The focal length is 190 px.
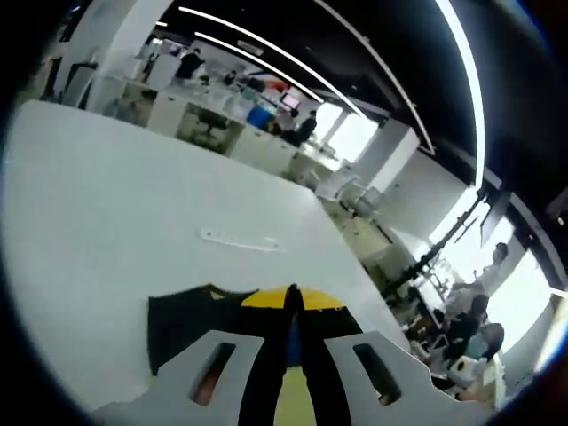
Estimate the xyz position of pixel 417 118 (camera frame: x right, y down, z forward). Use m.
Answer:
(2.570, -1.824, 2.910)

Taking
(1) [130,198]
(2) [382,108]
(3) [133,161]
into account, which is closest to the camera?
(1) [130,198]

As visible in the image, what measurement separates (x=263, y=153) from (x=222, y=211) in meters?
1.933

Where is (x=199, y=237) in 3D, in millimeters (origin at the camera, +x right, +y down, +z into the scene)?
(-246, 79, 453)

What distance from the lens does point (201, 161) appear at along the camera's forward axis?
0.767 meters

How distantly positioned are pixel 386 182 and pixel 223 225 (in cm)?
455.9

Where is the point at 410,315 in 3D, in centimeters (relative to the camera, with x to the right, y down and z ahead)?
(144.7, 131.9, 168.4)

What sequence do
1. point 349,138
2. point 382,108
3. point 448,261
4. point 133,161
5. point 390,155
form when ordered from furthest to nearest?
point 349,138 → point 382,108 → point 390,155 → point 448,261 → point 133,161

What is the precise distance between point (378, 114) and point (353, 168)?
2146mm

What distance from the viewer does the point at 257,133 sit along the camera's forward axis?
2190 mm

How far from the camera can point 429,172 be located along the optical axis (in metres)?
3.950

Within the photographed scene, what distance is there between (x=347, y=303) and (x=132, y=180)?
0.811 metres

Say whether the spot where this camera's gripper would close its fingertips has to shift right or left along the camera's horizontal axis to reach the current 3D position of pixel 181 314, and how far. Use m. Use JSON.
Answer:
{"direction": "left", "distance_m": 0.205}

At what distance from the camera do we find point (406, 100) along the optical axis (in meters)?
2.605

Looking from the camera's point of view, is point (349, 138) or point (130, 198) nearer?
point (130, 198)

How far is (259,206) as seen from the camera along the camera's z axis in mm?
761

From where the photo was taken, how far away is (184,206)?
1.644 ft

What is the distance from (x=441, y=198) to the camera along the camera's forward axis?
3579mm

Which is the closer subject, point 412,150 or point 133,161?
point 133,161

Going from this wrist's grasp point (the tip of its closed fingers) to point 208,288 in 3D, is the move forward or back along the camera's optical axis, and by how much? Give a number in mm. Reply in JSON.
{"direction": "forward", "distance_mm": 221}

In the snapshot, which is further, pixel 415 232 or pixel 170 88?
pixel 415 232

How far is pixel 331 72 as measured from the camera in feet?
13.031

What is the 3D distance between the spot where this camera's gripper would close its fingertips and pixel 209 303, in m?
0.298

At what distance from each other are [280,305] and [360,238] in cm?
375.3

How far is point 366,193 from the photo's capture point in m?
3.711

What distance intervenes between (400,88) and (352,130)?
349.0 centimetres

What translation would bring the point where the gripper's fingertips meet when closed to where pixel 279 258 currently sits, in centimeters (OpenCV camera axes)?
(-3.8, 10.9, 45.1)
